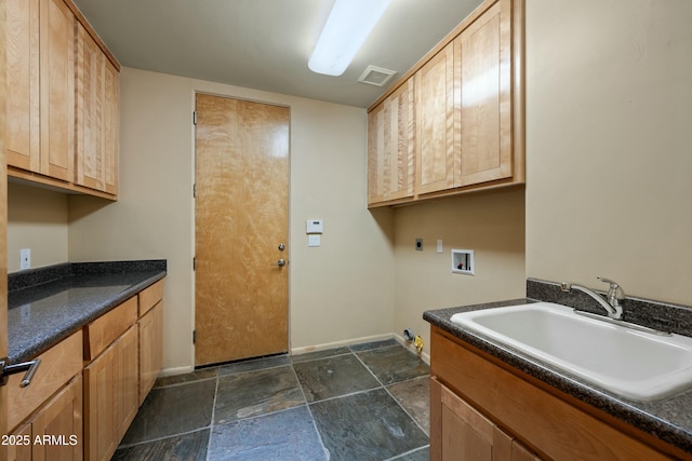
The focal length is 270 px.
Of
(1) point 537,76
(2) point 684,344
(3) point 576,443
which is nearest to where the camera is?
(3) point 576,443

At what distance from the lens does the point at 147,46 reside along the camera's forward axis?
1.87m

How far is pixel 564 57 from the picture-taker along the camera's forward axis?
1.14 meters

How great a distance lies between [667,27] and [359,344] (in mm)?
2794

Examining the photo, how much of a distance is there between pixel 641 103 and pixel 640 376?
35.1 inches

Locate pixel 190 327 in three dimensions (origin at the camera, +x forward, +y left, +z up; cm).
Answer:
(227, 131, -82)

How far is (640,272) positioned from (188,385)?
2.71 meters

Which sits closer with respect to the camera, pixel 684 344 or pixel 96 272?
pixel 684 344

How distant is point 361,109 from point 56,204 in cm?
260

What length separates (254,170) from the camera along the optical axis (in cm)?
247

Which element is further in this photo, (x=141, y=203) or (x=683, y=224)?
(x=141, y=203)

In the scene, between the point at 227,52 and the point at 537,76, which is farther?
the point at 227,52

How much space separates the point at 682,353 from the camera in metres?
0.74

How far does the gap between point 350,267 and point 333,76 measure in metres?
1.75

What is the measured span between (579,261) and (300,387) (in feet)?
6.33

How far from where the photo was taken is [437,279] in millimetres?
2299

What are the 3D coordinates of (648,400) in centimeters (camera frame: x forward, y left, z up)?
(53, -60, -34)

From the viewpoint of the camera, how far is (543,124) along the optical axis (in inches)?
48.1

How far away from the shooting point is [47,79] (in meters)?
1.30

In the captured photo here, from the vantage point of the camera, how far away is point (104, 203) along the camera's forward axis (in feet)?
6.75

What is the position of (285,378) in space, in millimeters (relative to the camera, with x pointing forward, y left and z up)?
(2168, 483, -1192)

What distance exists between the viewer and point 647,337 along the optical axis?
2.69 ft

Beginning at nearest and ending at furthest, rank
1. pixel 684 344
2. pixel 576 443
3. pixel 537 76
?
pixel 576 443 → pixel 684 344 → pixel 537 76
